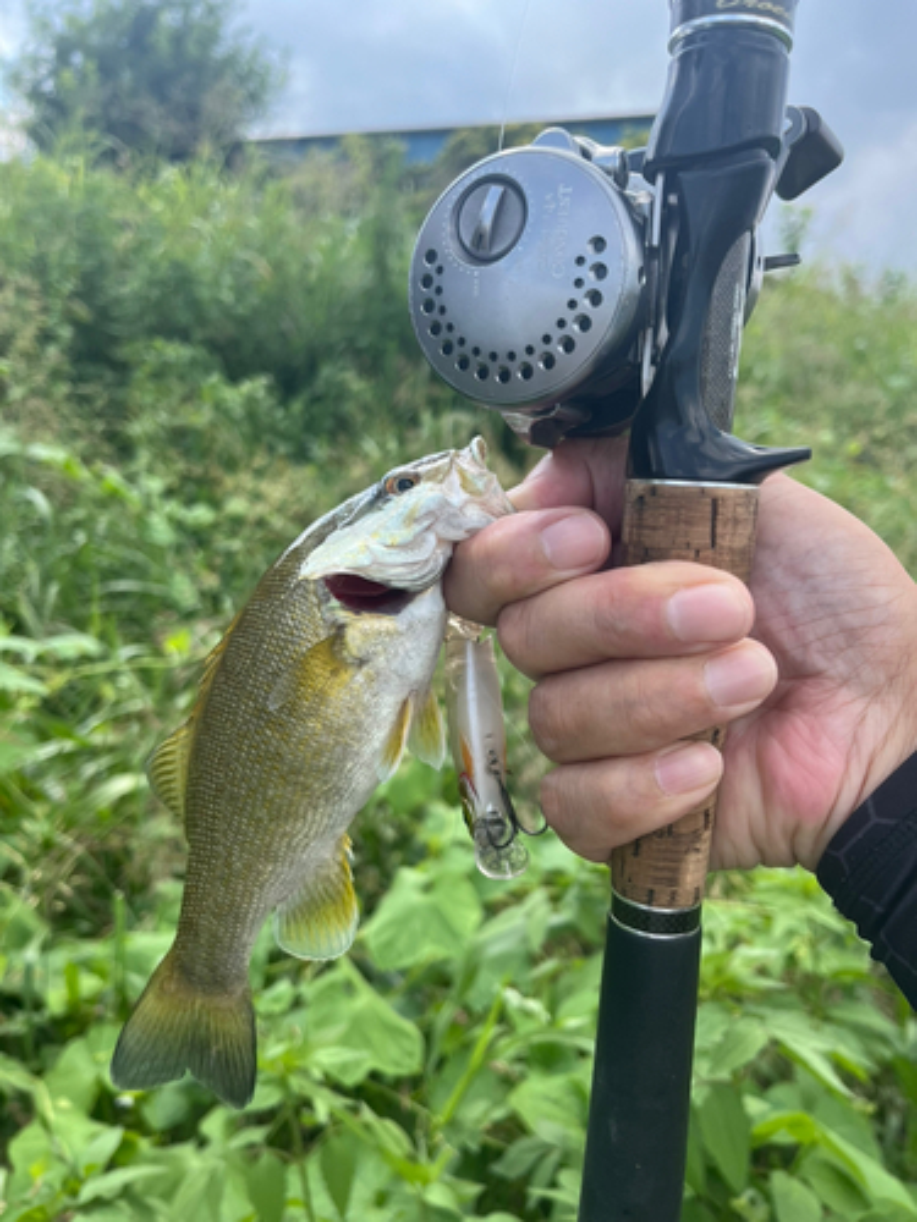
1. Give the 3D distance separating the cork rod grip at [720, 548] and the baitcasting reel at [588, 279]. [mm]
66
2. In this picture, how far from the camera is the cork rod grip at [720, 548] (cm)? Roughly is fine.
25
